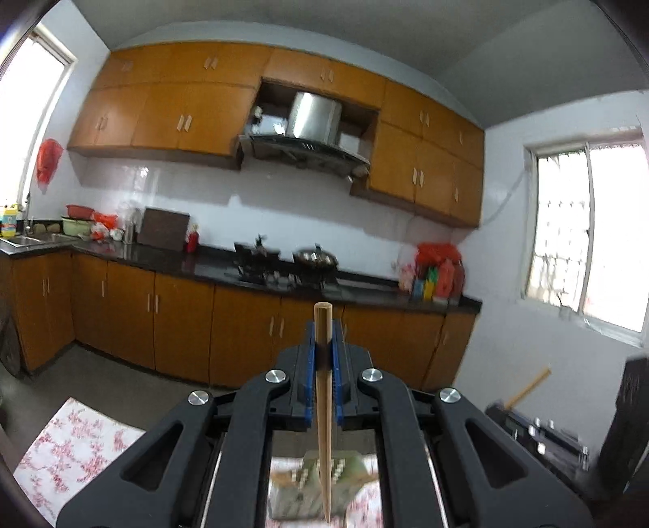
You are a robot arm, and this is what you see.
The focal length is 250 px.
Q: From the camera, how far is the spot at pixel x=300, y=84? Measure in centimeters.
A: 143.4 centimeters
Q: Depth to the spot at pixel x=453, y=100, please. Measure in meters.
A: 1.778 meters
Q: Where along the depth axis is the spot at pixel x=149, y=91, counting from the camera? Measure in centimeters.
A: 117.2 centimeters
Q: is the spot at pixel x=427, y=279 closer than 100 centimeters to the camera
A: Nope
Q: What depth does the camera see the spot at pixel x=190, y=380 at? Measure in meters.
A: 1.365 meters
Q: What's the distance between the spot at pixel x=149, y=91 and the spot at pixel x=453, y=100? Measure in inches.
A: 103.2 inches
